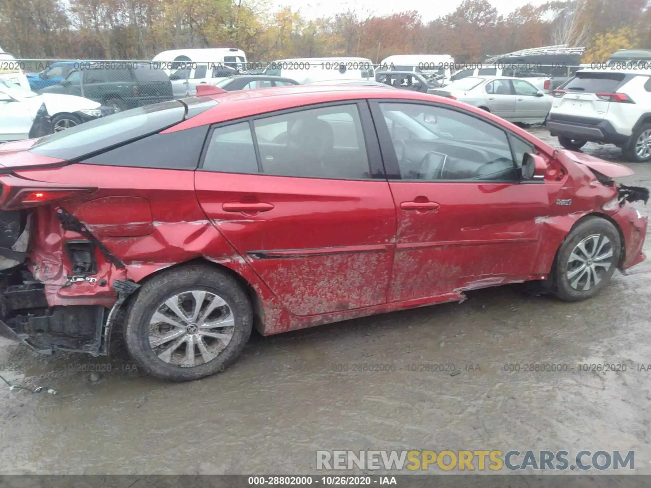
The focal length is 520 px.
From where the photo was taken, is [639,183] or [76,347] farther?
[639,183]

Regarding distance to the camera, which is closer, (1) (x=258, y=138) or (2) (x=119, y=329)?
(1) (x=258, y=138)

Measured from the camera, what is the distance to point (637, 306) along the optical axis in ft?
13.3

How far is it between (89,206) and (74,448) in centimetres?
122

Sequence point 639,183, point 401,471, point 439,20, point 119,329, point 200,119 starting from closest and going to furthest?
point 401,471 → point 200,119 → point 119,329 → point 639,183 → point 439,20

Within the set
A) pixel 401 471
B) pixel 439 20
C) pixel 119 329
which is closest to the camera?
pixel 401 471

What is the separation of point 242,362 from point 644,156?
9.90 meters

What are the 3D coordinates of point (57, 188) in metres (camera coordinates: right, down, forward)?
(-1.33, -0.27, 2.59)

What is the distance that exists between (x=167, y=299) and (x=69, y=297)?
1.67ft

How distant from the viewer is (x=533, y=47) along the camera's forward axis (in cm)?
4256

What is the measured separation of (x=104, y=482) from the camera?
2.42 m

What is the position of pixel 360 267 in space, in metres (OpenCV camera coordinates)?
(0.22, 0.14, 3.25)

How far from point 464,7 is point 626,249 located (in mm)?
44274

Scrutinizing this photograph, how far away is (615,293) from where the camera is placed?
14.0ft

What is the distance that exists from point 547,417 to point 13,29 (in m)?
30.4

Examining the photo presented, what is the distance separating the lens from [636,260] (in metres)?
4.26

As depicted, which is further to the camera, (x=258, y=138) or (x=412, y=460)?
(x=258, y=138)

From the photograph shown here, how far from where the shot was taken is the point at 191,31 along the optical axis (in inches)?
1113

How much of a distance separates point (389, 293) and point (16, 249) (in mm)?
2205

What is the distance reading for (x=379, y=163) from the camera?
3227mm

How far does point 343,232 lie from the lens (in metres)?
3.13

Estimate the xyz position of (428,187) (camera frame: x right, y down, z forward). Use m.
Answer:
(0.65, -0.36, 3.31)

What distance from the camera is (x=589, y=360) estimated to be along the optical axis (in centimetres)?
336
